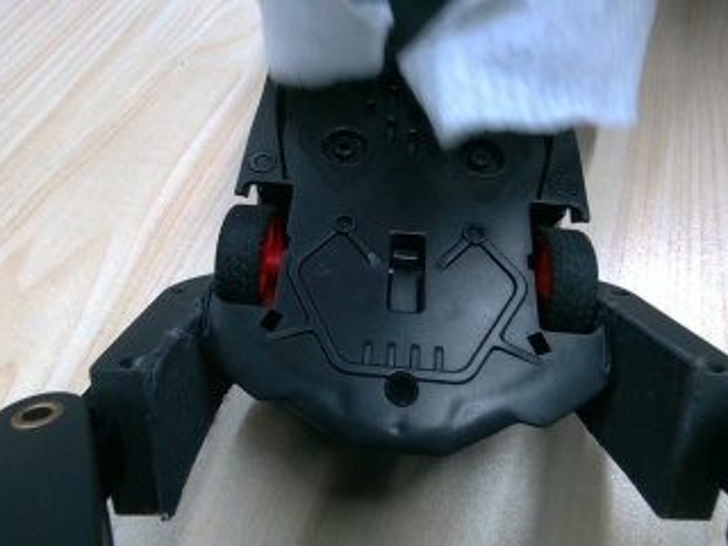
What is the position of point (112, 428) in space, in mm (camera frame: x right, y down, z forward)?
(-32, 20, 61)

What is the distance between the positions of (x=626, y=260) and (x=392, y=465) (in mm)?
73

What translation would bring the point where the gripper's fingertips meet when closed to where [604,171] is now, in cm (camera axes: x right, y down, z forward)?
(5.7, -3.3, 2.0)

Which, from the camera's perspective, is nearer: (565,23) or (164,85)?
(565,23)

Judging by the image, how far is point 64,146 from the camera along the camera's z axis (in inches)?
6.18

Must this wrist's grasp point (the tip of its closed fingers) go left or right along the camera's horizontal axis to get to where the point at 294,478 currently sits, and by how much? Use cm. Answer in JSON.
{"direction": "left", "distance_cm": 2.1}

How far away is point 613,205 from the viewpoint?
12.7cm

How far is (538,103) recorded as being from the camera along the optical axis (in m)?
0.09

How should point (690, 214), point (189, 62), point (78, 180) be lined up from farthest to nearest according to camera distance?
point (189, 62) → point (78, 180) → point (690, 214)

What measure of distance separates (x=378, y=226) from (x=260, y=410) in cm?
5.4

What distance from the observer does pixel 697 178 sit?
0.13 m

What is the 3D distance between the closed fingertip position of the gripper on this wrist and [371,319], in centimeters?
4.2

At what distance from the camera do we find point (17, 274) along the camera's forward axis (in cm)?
13.3

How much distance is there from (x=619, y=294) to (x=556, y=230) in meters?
0.01

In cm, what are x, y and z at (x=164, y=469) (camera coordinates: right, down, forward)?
(-2.7, 2.6, 6.5)

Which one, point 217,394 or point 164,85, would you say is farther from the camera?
point 164,85

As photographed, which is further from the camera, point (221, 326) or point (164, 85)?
point (164, 85)

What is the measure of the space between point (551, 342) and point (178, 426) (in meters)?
0.06

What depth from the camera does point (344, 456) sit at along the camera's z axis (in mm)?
102

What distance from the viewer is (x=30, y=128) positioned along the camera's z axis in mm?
164

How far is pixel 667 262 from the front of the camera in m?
0.12

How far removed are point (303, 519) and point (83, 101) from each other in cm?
15.7

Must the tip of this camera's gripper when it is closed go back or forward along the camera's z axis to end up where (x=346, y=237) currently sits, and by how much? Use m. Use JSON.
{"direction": "back", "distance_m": 0.035}

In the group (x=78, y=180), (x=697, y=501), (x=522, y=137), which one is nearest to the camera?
(x=697, y=501)

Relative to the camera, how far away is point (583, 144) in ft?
0.45

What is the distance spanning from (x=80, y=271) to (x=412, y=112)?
0.329 feet

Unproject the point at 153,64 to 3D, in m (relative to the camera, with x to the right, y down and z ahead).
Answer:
(-0.076, -0.075, 0.174)
